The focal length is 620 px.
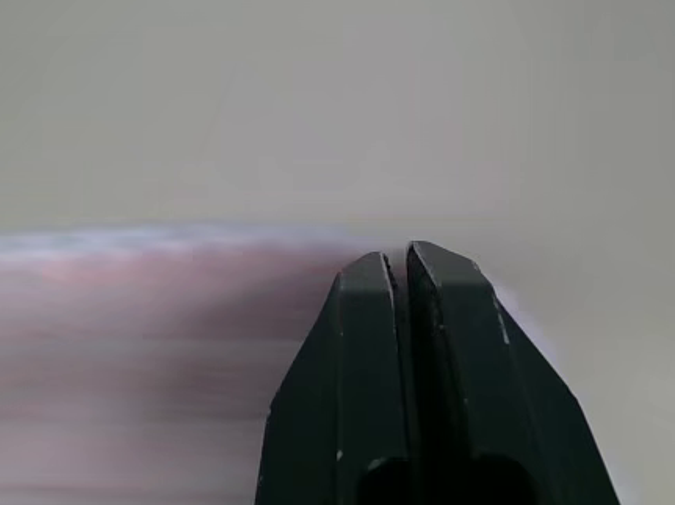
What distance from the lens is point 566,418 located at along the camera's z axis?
0.209 ft

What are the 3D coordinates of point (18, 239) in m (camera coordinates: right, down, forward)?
(-0.057, -0.002, 0.109)

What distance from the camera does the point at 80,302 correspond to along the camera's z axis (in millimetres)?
104

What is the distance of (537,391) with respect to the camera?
0.215 ft

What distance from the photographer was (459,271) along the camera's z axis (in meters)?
0.08

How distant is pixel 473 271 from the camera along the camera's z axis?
82 millimetres

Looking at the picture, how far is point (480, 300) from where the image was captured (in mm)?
73

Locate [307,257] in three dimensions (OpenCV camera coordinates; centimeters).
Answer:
(-0.5, 0.1, 10.5)

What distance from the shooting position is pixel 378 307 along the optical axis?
74 millimetres

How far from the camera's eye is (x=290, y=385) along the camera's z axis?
7.0cm

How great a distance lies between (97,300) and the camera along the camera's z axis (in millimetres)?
104

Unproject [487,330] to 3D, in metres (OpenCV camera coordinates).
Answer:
(0.017, 0.009, 0.069)
